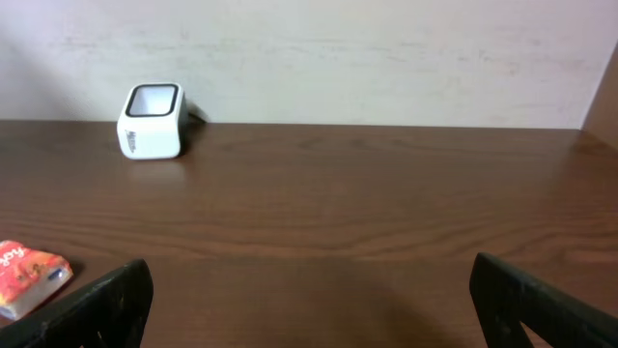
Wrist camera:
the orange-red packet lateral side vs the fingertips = left
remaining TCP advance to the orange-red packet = 0.126 m
